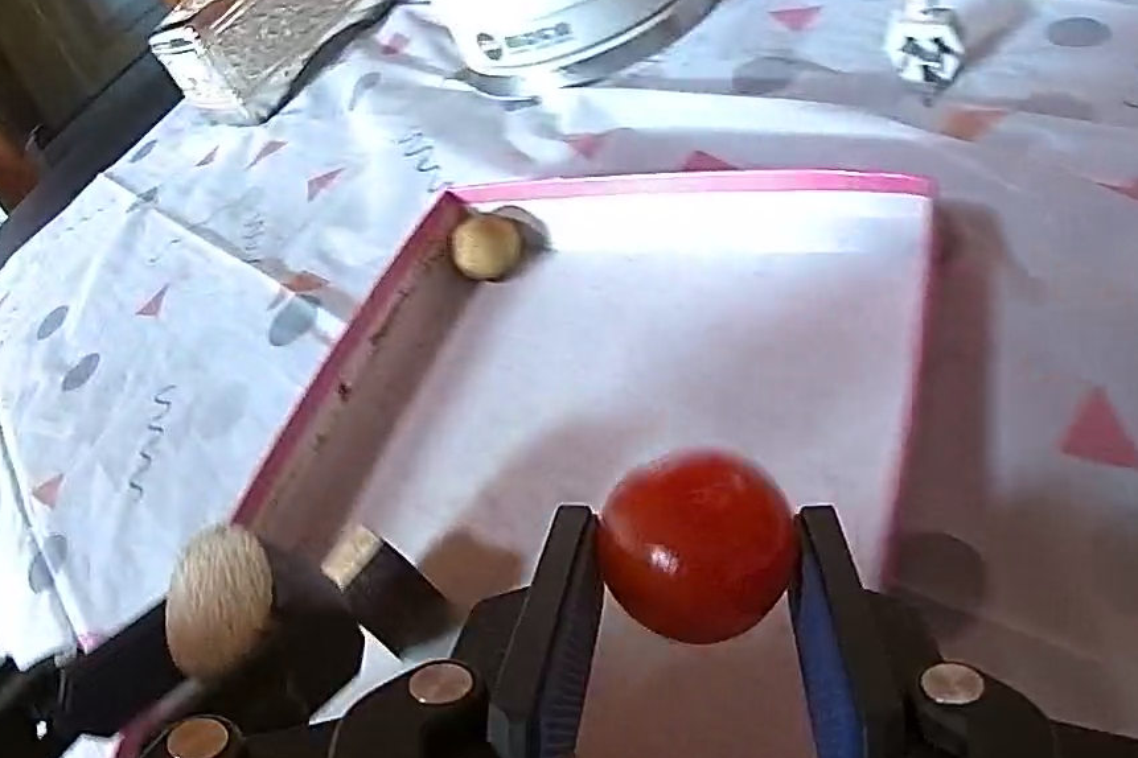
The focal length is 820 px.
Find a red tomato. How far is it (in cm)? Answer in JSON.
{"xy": [699, 548], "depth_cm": 10.3}
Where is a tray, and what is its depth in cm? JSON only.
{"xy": [744, 310], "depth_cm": 25.8}
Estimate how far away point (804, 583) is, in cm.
10.5
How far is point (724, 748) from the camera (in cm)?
16.8
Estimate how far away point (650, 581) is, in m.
0.103
